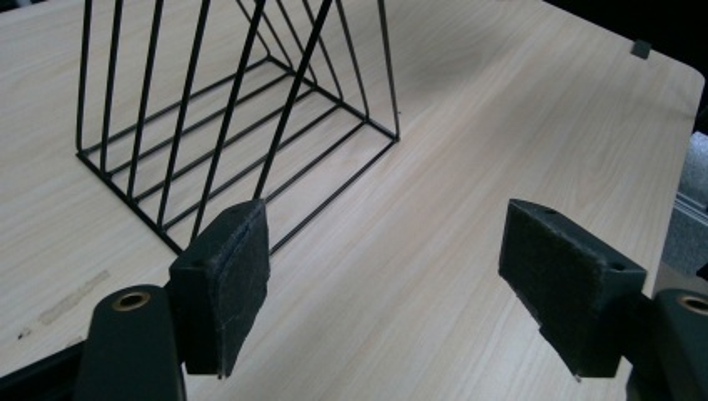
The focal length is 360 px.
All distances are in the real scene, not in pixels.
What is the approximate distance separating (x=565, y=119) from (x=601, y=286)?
1.217 ft

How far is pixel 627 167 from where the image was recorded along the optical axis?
0.35 meters

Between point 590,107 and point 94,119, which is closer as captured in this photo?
point 94,119

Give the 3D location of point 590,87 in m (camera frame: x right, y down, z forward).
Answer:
(0.275, -0.132, 0.419)

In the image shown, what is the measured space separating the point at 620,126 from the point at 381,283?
1.083 feet

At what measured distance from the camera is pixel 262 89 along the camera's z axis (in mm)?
335

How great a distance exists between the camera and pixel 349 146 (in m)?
0.31

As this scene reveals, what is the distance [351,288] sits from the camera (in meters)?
0.24

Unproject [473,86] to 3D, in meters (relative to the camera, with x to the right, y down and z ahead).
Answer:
(0.127, -0.123, 0.386)

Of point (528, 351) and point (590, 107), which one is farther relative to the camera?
point (590, 107)

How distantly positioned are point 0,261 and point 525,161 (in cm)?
39.2

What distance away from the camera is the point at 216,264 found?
66 millimetres

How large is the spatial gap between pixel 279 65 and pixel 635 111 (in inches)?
15.55

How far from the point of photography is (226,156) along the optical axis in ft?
0.94

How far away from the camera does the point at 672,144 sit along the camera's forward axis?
0.38m

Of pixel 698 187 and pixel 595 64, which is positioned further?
pixel 698 187

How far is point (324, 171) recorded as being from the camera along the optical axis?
29.1 cm

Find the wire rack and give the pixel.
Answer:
(234, 109)
